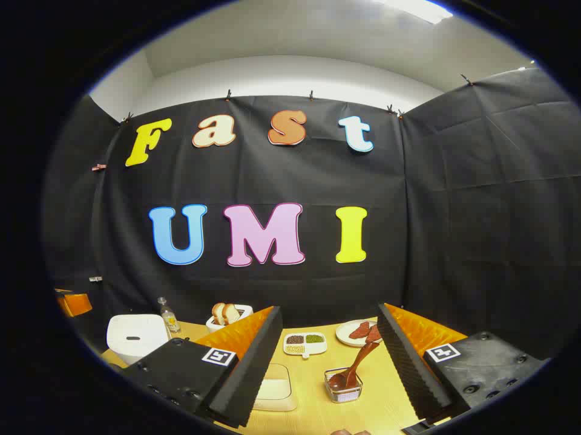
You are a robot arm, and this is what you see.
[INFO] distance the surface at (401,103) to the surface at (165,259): 2015 mm
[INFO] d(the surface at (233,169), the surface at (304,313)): 848 mm
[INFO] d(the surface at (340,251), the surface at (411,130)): 1003 mm
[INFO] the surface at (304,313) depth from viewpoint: 823 mm
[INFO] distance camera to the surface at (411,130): 955 mm
